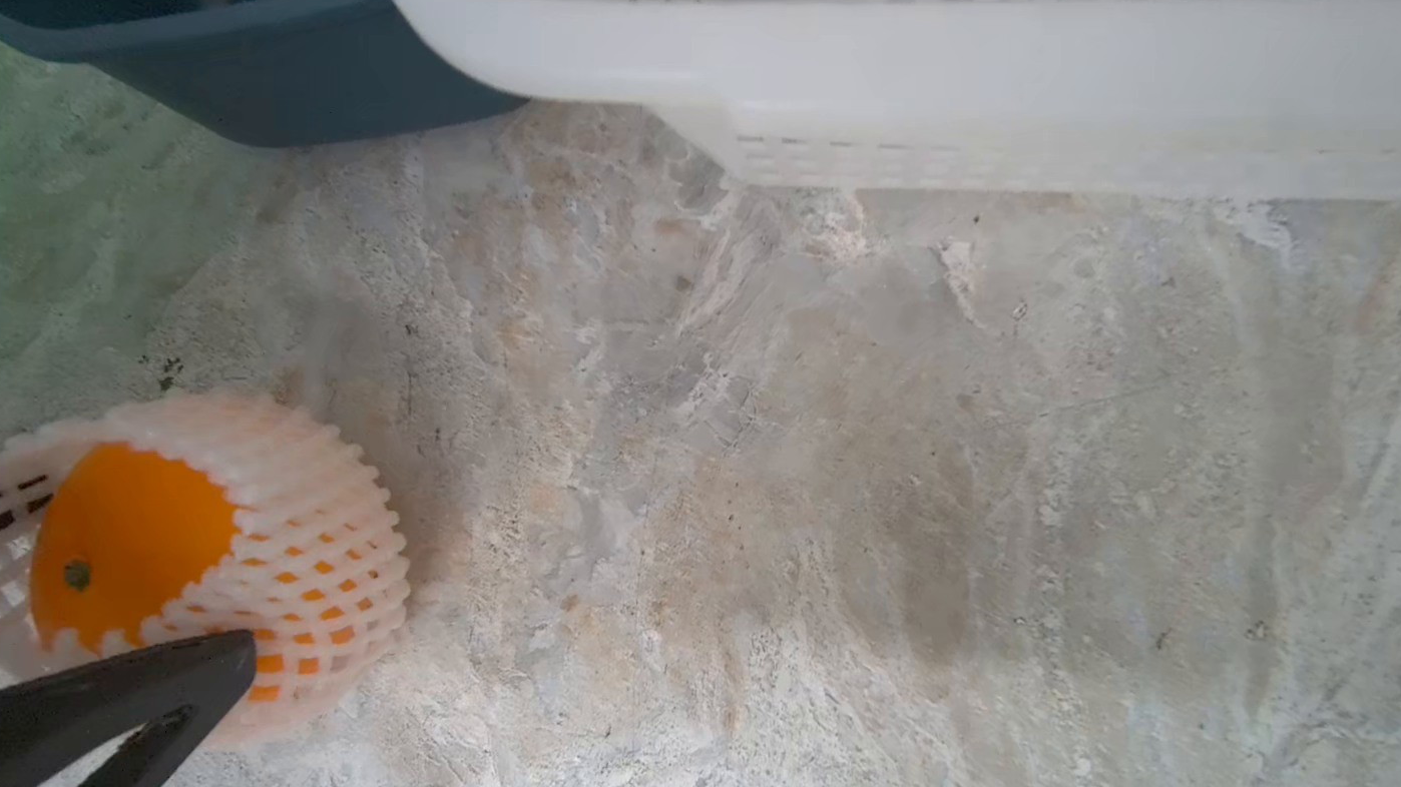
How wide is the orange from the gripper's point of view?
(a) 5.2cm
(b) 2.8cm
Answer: a
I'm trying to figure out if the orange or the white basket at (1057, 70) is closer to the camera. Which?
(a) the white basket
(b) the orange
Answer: a
